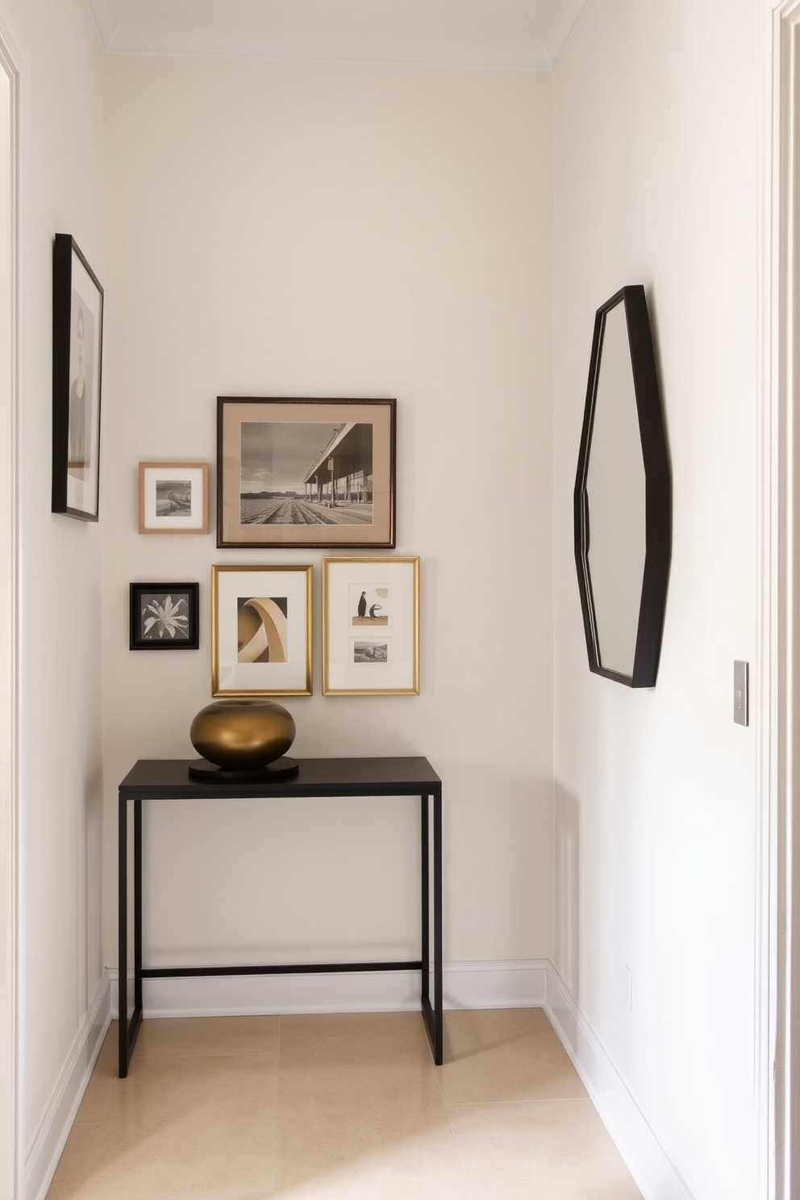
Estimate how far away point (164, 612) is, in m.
2.881
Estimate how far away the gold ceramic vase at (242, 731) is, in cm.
257.6
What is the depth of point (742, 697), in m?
1.641
